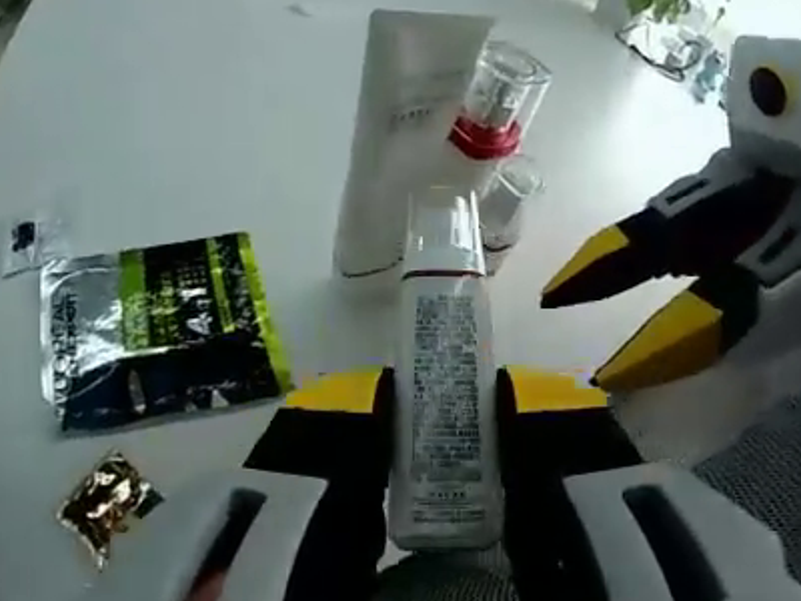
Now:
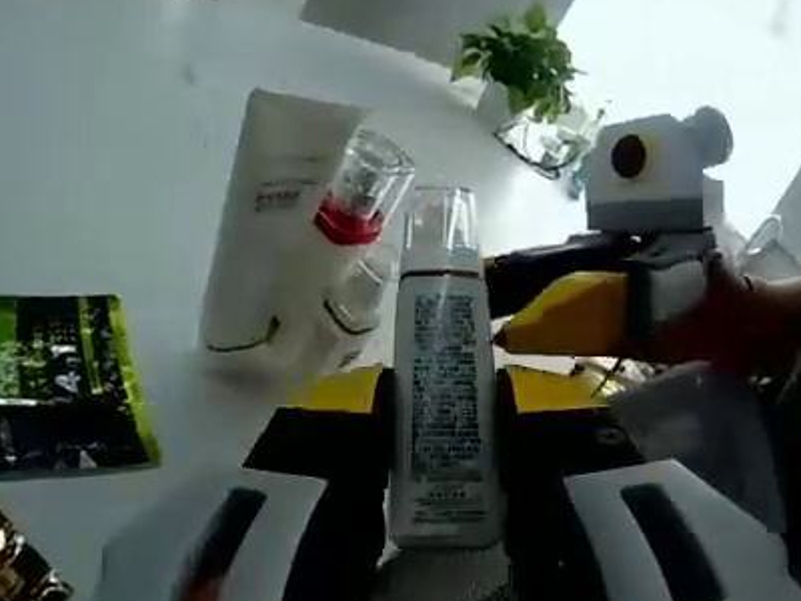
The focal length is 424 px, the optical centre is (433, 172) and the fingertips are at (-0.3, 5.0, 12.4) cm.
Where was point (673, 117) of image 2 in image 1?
out of view
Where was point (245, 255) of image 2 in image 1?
[379, 179]
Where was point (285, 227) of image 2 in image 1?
[419, 146]
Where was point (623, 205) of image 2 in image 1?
[767, 137]
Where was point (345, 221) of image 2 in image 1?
[481, 135]
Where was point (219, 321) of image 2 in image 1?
[354, 247]
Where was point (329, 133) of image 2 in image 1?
[458, 46]
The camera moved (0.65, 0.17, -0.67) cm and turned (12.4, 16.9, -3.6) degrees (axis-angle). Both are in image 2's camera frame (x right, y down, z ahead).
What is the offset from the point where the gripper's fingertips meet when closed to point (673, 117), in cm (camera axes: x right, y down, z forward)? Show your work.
In image 1: out of view, so can't triangulate
Estimated depth ≈ 19.6 cm
Right of the camera ≈ 12.6 cm
Down from the camera ≈ -2.9 cm
From the fingertips = (right, down, depth) - fingertips = (12.6, -2.9, 19.6) - (-0.3, 5.0, 12.4) = (12.9, -7.9, 7.2) cm
Would closing now pinch that exact spot? no
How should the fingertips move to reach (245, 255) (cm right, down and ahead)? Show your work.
In image 1: (379, 179)
Lens distortion: too large to triangulate
Estimated depth ≈ 17.6 cm
Right of the camera ≈ -8.5 cm
Down from the camera ≈ 3.7 cm
From the fingertips = (right, down, depth) - fingertips = (-8.5, 3.7, 17.6) - (-0.3, 5.0, 12.4) = (-8.2, -1.3, 5.2) cm
Would closing now pinch that exact spot? no
